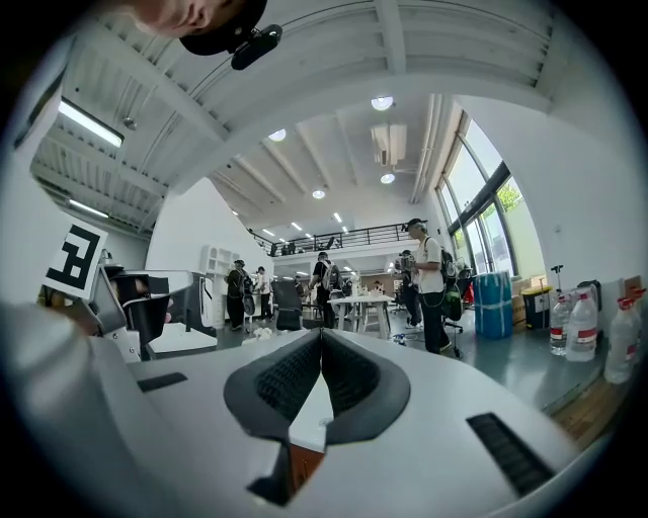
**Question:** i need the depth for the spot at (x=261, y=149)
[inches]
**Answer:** 183.4 inches

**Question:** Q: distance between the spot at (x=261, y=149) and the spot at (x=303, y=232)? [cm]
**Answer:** 415.4 centimetres

